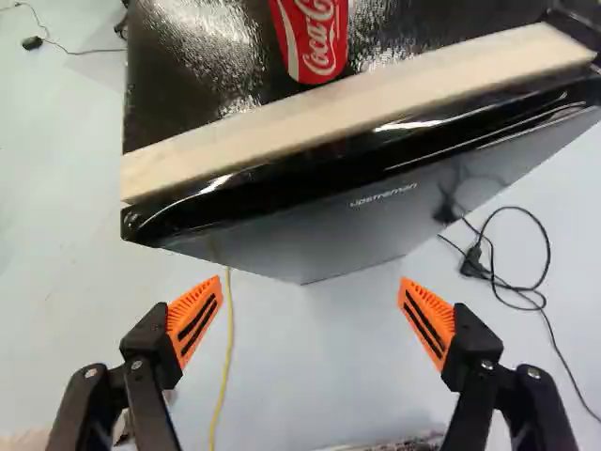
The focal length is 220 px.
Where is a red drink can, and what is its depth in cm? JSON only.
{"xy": [316, 36], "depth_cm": 16.3}
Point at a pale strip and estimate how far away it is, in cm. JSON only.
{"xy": [358, 108], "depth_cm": 18.7}
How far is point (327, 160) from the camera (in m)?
0.186
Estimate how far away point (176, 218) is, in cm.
19.5
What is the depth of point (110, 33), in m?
1.620
